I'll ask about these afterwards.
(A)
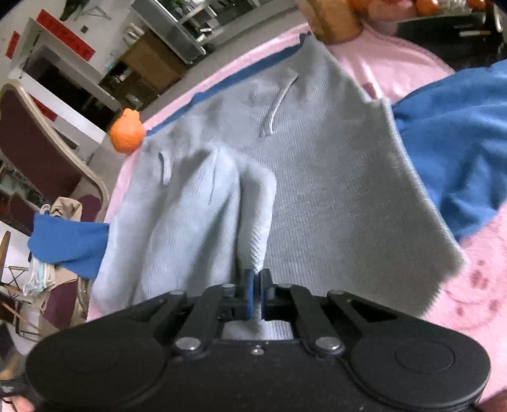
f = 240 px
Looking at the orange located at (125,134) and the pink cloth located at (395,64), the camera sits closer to the pink cloth.
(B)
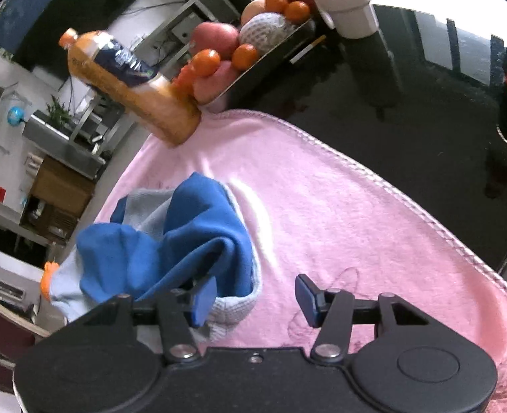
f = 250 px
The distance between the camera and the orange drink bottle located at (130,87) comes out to 12.5 inches.
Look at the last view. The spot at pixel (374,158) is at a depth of 8.1 inches.
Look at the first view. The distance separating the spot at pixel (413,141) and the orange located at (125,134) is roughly 23.5 inches.
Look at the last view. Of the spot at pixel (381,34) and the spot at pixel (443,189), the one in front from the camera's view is the spot at pixel (443,189).
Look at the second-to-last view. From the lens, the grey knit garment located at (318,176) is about 8.6 inches away.
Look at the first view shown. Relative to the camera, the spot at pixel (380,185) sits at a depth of 6.7 inches.
